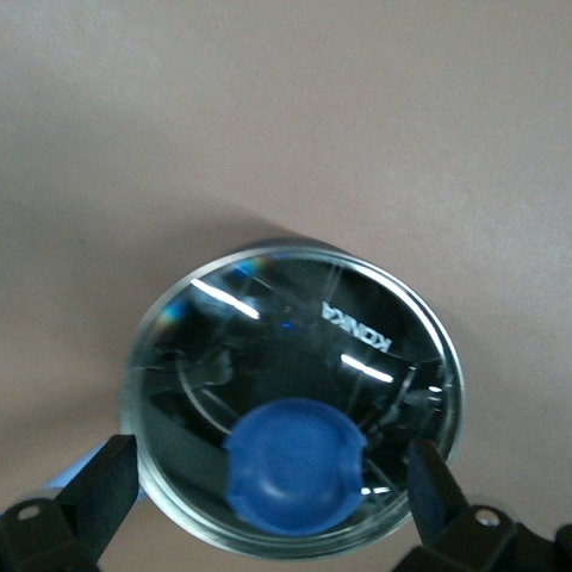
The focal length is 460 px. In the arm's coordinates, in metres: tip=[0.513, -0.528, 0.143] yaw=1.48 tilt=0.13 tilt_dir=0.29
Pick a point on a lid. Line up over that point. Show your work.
Lid: pixel (277, 322)
Where the gripper would land: (274, 434)
Offset right in the picture: about 0.002 m
Offset up in the picture: about 0.031 m
Picture right, in the arm's axes = (cos(yaw), sin(yaw)) = (cos(1.48), sin(1.48)) = (0.091, 0.996)
Picture up, in the arm's axes = (-sin(yaw), cos(yaw)) = (-0.996, 0.091)
Move = offset right * picture right + offset up * picture up = 0.002 * (0.091, 0.996) + 0.031 * (-0.996, 0.091) = (-0.031, 0.005) m
Goal = tip + move = (0.513, -0.528) + (-0.031, 0.005) = (0.482, -0.523) m
Distance to move = sqrt((-0.031)^2 + 0.005^2) = 0.031 m
Lined up before moving (within 0.02 m)? 0.031 >= 0.02, so no
